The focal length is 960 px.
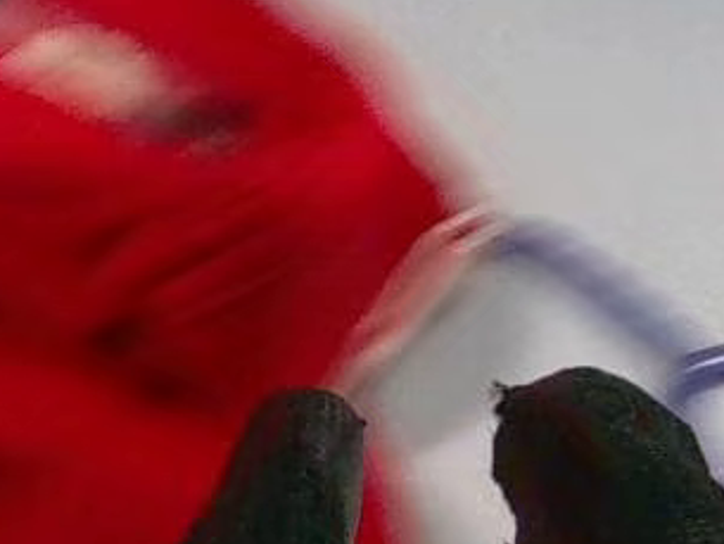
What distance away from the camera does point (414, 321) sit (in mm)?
230

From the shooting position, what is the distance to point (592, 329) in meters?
0.225

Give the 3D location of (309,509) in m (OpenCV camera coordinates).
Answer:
(-0.004, 0.019, 0.074)

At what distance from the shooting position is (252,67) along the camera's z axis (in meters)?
0.213

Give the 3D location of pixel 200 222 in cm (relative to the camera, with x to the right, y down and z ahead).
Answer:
(-2.8, -0.8, 16.4)

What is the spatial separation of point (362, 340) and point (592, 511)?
11.2cm

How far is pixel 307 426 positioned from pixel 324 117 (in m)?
0.120

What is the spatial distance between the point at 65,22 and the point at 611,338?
14.6cm

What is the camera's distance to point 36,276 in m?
0.165

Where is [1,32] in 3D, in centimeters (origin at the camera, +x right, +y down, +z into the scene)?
(-8.2, -5.4, 21.9)

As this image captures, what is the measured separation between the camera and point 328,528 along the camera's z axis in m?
0.073

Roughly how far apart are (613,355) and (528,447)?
13.4 cm

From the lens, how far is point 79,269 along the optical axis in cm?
16.4

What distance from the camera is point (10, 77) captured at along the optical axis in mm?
200

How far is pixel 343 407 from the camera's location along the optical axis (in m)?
0.096

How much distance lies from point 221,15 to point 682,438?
0.169 m

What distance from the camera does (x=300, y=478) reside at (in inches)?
3.07
